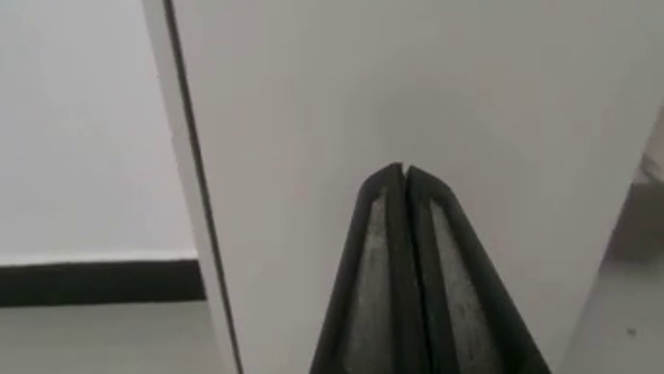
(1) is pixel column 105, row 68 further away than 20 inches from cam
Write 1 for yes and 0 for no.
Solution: 1
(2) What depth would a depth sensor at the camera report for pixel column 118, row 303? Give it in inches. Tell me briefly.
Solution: 35.2 inches.
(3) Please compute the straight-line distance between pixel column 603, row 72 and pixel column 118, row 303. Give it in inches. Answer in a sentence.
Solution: It comes to 29.2 inches.
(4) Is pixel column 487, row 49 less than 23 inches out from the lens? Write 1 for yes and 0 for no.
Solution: 1
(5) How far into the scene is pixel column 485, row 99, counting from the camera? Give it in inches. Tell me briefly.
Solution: Depth: 14.3 inches.
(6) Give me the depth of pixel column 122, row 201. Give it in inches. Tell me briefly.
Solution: Maybe 31.4 inches.
